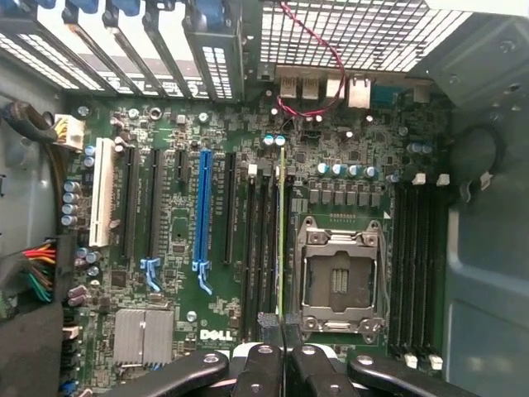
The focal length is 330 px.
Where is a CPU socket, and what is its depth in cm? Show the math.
Position in the image: (336, 260)
Endpoints: (337, 230), (341, 331)
Size in the image = √((341 - 337)² + (331 - 230)²) = 101 px
Real size ≈ 8.4 cm
Distance from the camera = focal length · real size / size in the image = 330 · 8.4 / 101 = 27.4 cm
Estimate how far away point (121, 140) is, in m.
0.262
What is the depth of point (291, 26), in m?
0.190
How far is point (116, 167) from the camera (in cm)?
27.0
